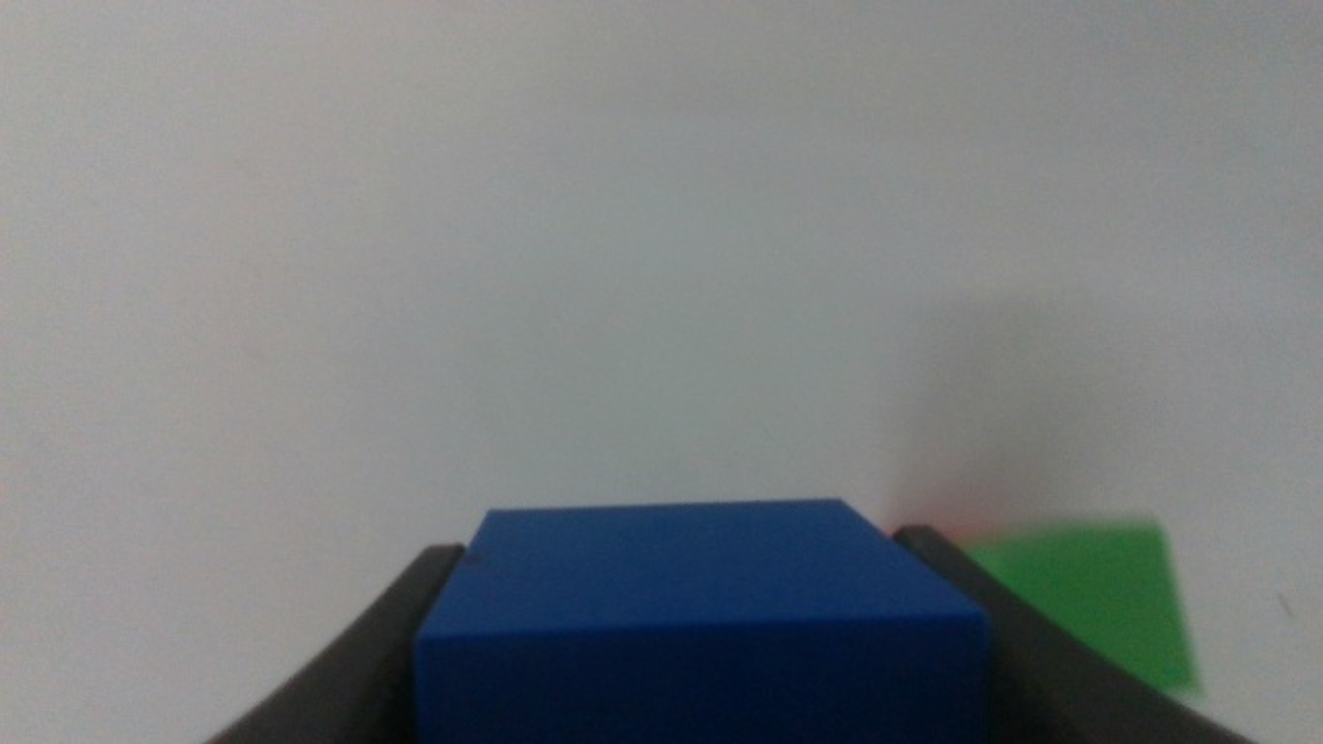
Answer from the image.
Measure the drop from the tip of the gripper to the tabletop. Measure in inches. roughly 8.5 inches
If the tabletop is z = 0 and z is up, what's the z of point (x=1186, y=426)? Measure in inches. roughly 0.0 inches
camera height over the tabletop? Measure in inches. roughly 13.3 inches
